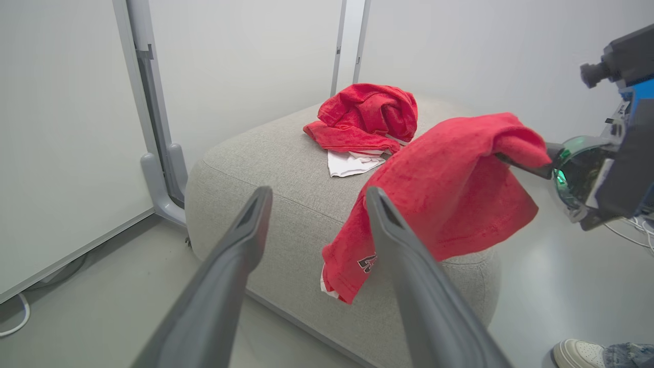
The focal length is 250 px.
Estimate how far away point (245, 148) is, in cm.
48.3
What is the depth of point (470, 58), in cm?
109.6
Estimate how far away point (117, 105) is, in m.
0.55
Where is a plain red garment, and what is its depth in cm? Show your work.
Pixel: (369, 113)
Edge pixels: (317, 116), (416, 119)
Size in the image = √((416 − 317)² + (119 − 116)²) = 99 px
Actual size ≈ 17.2 cm
Depth = focal length × actual size / size in the image = 250 × 17.2 / 99 = 43.4 cm
